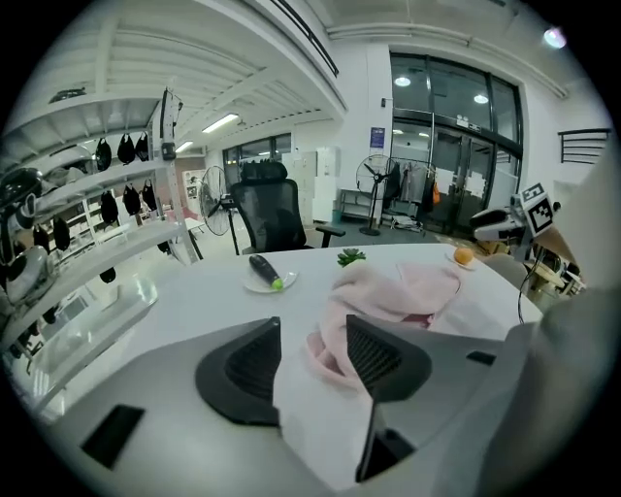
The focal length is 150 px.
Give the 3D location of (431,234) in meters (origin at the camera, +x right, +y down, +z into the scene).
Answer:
(2.694, -0.293, 2.726)

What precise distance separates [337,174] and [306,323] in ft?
10.827

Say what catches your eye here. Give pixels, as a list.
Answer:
- towel [388, 297]

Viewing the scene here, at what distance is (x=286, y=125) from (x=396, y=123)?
2655 mm

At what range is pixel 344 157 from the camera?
2.917 metres

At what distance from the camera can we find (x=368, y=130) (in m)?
2.486

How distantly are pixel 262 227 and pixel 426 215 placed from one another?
11.579ft

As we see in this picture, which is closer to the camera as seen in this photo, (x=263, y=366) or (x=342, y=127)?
(x=263, y=366)

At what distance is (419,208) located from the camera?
2803 millimetres

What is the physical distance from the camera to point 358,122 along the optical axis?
2.490 meters

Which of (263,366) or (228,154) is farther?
(228,154)

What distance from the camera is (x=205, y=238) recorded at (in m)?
2.866

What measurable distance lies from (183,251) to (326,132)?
4.022 meters

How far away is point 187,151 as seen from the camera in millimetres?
3627

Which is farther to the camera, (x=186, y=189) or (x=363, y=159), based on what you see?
(x=186, y=189)

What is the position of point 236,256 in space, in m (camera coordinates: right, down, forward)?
(-0.255, 0.032, 0.467)

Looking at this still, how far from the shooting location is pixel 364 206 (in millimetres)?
3092

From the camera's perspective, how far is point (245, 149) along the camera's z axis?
416.1 cm
